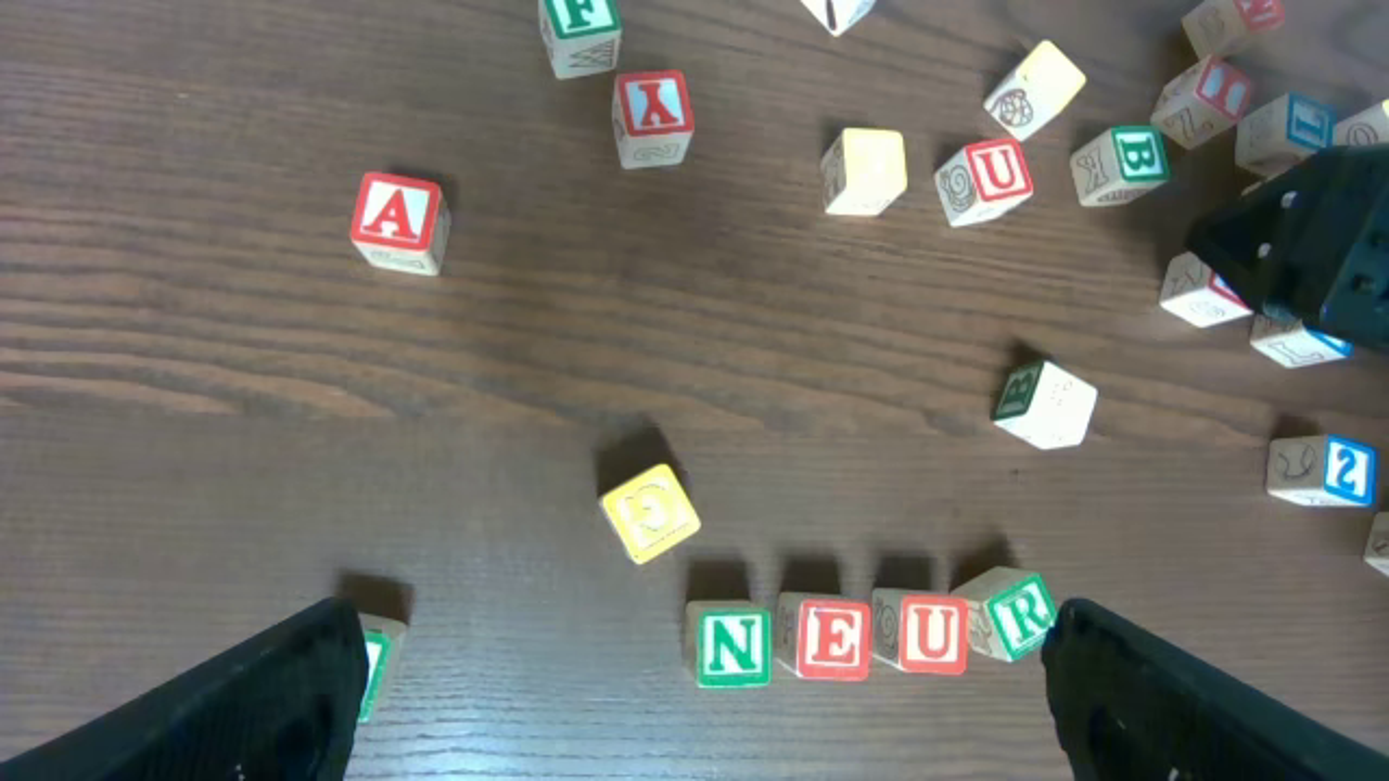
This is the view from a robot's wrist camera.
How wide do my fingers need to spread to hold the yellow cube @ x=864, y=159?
0.038m

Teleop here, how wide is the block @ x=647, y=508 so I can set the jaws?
0.031m

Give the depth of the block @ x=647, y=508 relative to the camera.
0.279m

